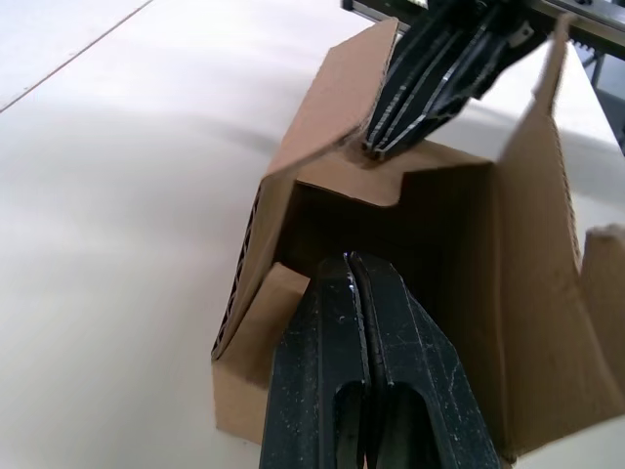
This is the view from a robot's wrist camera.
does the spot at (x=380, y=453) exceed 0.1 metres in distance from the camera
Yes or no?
No

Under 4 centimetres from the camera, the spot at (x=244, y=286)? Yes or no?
No

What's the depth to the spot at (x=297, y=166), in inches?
2.6 inches, roughly.

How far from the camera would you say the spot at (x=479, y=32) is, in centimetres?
Depth: 12.8 centimetres.

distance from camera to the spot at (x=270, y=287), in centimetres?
Roughly 9.2 centimetres from the viewpoint.

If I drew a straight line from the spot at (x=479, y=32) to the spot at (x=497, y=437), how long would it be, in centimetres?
Around 12.1 centimetres, point to point.

